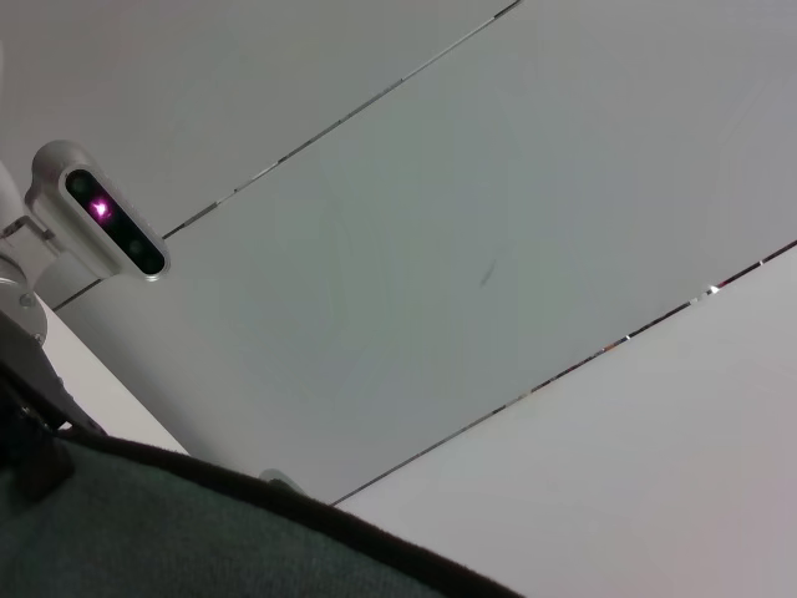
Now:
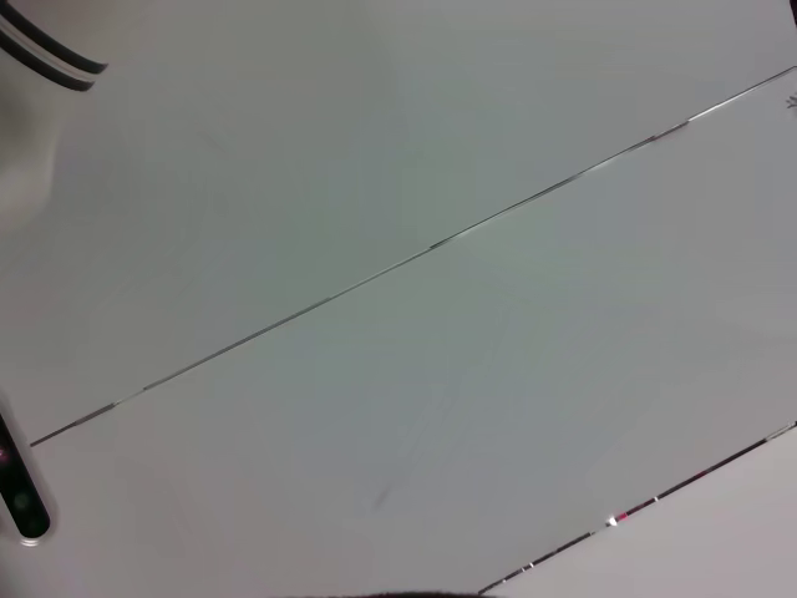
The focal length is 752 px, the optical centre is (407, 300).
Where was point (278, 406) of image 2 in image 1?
[366, 199]
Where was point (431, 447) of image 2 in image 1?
[523, 230]
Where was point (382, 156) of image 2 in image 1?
out of view
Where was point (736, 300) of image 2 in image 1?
out of view
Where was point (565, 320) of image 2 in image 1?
[665, 81]
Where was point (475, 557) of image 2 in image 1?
[571, 332]
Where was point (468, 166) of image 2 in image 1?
out of view
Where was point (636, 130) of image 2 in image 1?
out of view
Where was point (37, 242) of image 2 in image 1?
[108, 46]
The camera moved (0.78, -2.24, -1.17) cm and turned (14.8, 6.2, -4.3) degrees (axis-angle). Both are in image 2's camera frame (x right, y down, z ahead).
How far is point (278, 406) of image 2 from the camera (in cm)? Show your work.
Match in image 1: (366, 199)
Lens distortion: small
With the camera's turn undone = (366, 199) rotated by (-14.8, -6.2, 4.3) degrees = (284, 388)
Parallax in y = 388 - 406 = -18 px
Pixels from centre = 388 - 300 = 88 px
Depth = (focal length × move down - pixels from centre × move ahead) / parallax = (752 × (-2.24) - 88 × (-1.17)) / (-18) = (-1684.48 - (-102.96)) / (-18) = -1581.52 / (-18) = 87.9 cm
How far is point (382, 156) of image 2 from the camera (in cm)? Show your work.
Match in image 1: out of view, so can't triangulate
Depth by eye ≈ 85.9 cm
